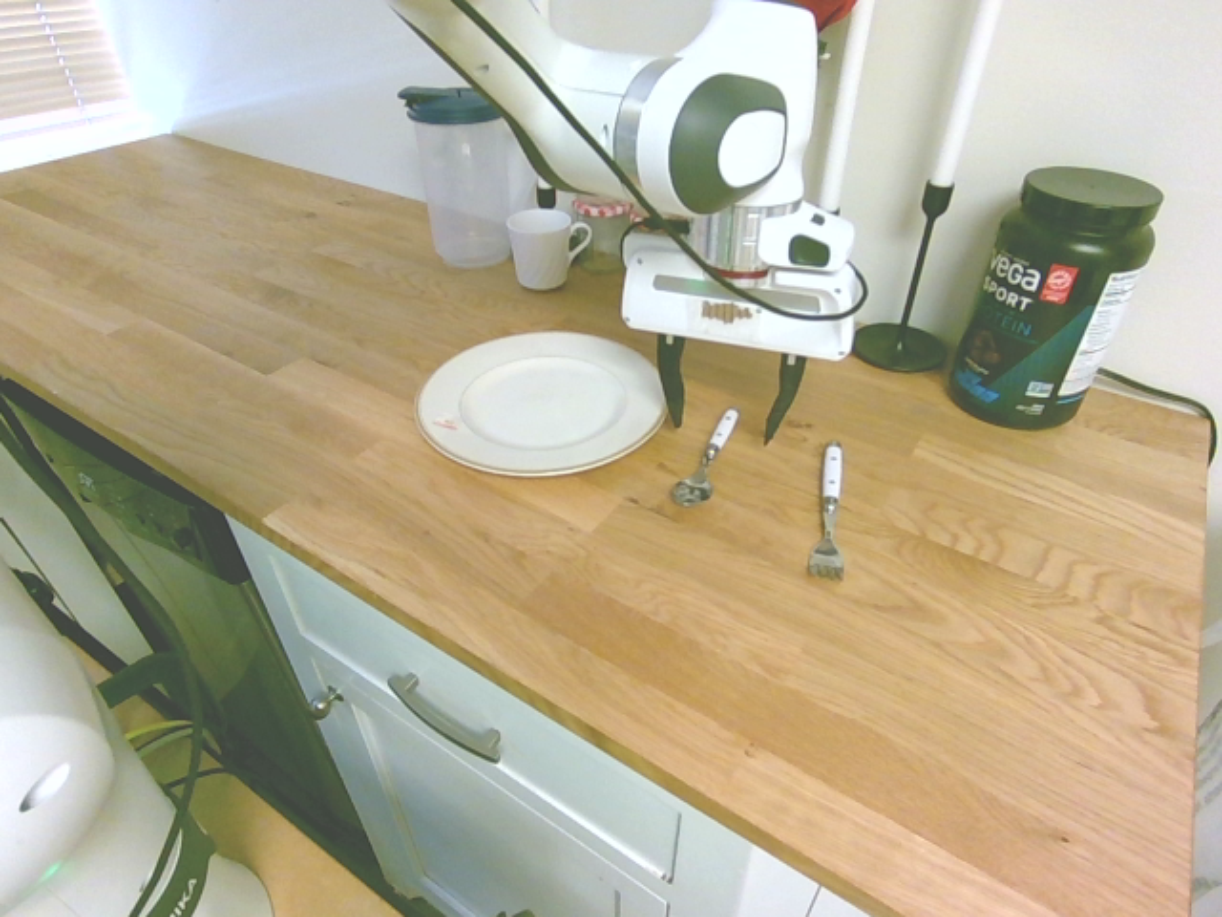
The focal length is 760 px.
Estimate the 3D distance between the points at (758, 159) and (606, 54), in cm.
12.5
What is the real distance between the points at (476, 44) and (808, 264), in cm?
27.6
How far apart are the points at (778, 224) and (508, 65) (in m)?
0.22
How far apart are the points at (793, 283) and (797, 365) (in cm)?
7.6
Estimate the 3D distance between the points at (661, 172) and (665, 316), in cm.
19.1
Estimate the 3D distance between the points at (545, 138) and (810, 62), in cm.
18.6
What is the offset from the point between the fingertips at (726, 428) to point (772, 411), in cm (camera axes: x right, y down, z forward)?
3.4, -1.4, -4.1
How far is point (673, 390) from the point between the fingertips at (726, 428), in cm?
6.3
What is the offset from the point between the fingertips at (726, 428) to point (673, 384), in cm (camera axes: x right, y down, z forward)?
-5.2, -4.0, -1.6
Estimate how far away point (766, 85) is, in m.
0.47
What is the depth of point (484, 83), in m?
0.47
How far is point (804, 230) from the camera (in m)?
0.56
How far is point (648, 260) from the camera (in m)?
0.63
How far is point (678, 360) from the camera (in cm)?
67.7
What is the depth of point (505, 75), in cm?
46.8
